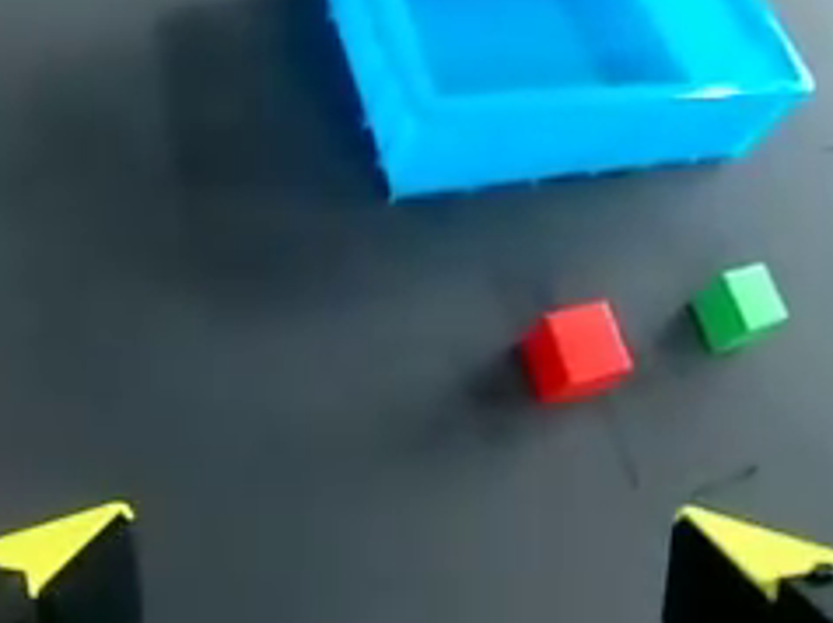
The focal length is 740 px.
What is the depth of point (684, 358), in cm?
32.0
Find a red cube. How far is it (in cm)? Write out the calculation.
Location: (572, 355)
Endpoints: (527, 370), (622, 334)
Size in pixels = √((622 − 527)² + (370 − 334)²) = 102 px
Actual size ≈ 4.1 cm
Depth = focal length × actual size ÷ size in pixels = 740 × 4.1 ÷ 102 = 29.7 cm
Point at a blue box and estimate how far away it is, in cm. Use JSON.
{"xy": [544, 22], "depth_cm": 40.4}
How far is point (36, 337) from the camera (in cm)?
26.1
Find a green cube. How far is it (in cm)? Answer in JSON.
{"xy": [736, 306], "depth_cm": 30.9}
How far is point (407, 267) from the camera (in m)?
0.312
